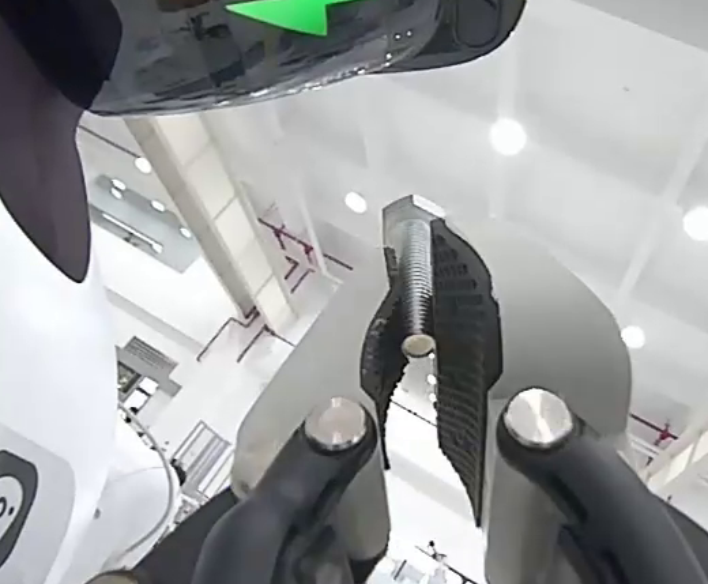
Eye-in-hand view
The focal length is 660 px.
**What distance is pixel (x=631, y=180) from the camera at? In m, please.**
about 5.334 meters

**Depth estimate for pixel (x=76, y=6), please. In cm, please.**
about 25.9 centimeters

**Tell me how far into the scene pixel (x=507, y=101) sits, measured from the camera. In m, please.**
about 5.439 meters

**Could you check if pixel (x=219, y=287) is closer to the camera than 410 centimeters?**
no

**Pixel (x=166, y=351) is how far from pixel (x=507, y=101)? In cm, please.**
about 536.1 centimeters

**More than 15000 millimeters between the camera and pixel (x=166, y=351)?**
no

